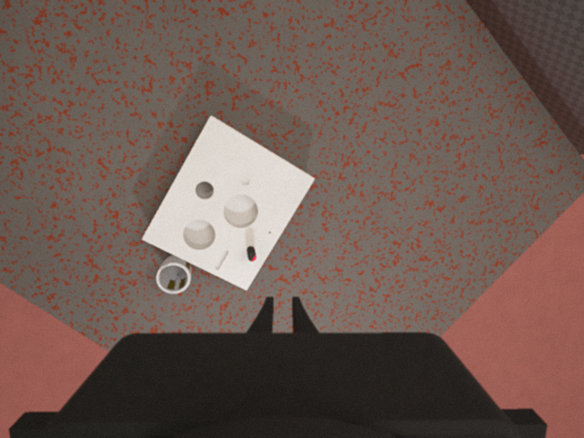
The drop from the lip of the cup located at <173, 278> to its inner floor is 5.8 centimetres.
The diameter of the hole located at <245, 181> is 1.2 centimetres.
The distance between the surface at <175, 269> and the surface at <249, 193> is 17.8 centimetres.
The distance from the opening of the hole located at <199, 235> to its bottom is 2.6 centimetres.
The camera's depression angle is 73 deg.
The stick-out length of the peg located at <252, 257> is 3.0 centimetres.
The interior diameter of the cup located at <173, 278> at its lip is 4.0 centimetres.
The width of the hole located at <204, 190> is 2.5 centimetres.
